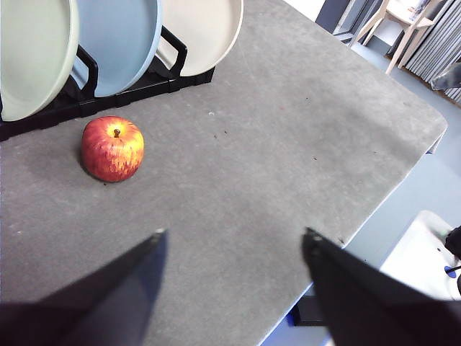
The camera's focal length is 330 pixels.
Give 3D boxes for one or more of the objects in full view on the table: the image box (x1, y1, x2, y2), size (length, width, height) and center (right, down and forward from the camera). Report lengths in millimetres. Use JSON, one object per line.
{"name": "red apple", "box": [81, 116, 144, 182], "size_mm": [67, 58, 64], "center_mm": [-143, -22, 402]}

